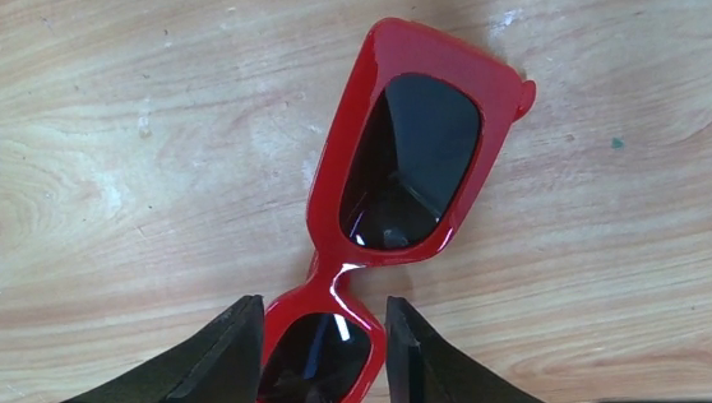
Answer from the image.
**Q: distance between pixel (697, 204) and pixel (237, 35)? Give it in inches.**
Straight line: 5.7 inches.

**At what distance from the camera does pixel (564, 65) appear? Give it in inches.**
It's 6.2 inches away.

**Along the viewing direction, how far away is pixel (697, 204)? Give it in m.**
Pixel (697, 204) sits about 0.164 metres away.

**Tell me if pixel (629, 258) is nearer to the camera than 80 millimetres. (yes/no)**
No

